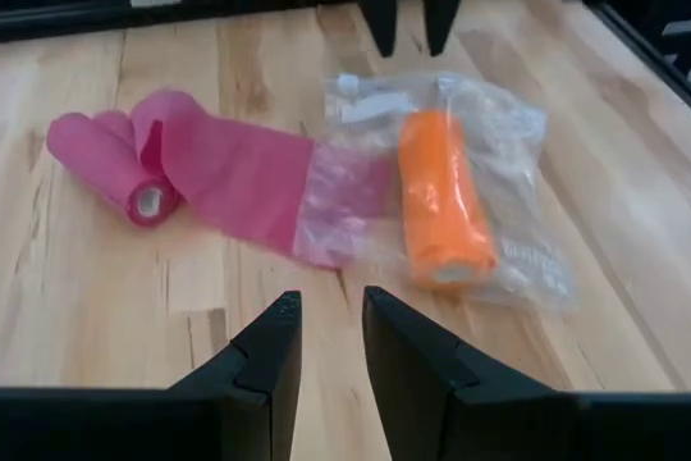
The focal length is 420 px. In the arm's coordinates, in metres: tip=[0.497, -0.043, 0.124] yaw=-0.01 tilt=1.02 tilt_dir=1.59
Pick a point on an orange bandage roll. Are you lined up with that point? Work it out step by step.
Orange bandage roll: pixel (444, 199)
Where the gripper would land if lowered straight down: (332, 424)
Gap right in the image ≈ 0.066 m
Gap up in the image ≈ 0.106 m
Image right, in the arm's axes = (cos(yaw), sin(yaw)) = (cos(-0.01), sin(-0.01)) = (1.000, -0.010)
Image up, in the arm's axes = (-sin(yaw), cos(yaw)) = (0.010, 1.000)
Move = gap right × image right + gap up × image up = 0.066 × (1.000, -0.010) + 0.106 × (0.010, 1.000) = (0.067, 0.105) m
Goal = tip + move = (0.497, -0.043) + (0.067, 0.105) = (0.564, 0.062) m
Distance to move = √(0.067² + 0.105²) = 0.125 m
Lined up (within 0.02 m)? 0.125 ≥ 0.02, so no
